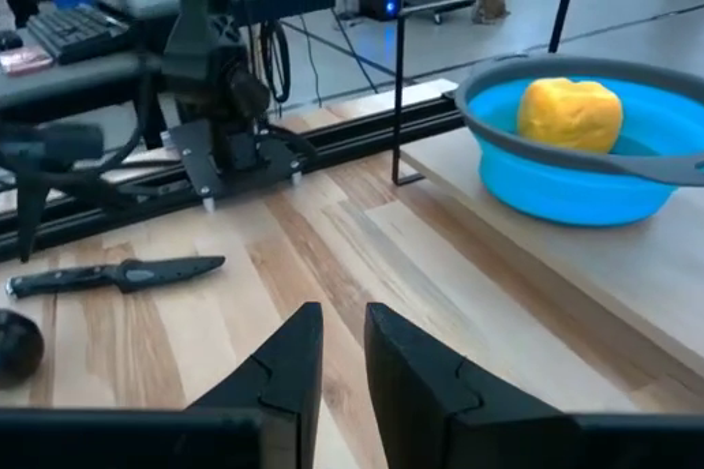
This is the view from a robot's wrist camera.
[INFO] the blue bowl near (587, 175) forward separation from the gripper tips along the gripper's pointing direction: 7.7 inches
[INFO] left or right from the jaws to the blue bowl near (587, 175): Right
